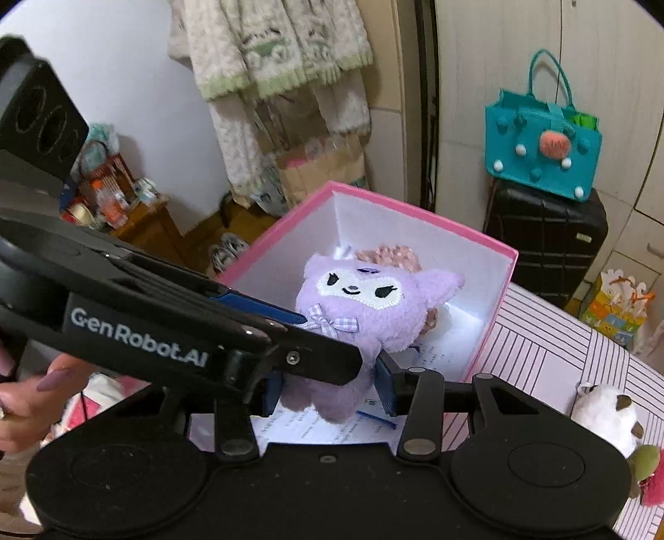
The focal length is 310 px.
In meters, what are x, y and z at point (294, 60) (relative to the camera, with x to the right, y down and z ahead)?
(-0.085, -0.597, 0.650)

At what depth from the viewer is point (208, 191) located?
137.1cm

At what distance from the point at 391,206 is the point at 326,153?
0.777 metres

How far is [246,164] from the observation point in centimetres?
82.6

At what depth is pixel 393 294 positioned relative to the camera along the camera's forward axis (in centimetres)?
15.5

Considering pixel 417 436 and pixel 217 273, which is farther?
pixel 217 273

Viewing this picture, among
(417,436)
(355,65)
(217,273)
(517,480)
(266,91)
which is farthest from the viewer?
(217,273)

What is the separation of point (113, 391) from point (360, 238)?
0.658 m

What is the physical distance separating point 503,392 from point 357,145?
1.091m

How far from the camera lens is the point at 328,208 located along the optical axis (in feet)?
1.049

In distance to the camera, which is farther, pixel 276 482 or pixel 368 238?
pixel 368 238

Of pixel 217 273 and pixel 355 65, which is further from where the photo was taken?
pixel 217 273

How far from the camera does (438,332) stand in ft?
0.984

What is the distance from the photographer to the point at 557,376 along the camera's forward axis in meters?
0.243

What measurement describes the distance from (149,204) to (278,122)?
2.259ft

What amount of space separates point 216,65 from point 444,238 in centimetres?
66.4

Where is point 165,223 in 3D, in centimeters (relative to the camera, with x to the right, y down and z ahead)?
(-53.8, -21.4, 91.8)

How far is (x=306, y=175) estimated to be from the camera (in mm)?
959

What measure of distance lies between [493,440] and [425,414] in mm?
20

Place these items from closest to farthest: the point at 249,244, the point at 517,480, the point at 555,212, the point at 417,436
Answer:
the point at 517,480 → the point at 417,436 → the point at 555,212 → the point at 249,244

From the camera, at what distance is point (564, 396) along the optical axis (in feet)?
0.753

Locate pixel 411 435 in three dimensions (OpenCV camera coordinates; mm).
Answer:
(19, 34, 64)

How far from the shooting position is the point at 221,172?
137.5 cm
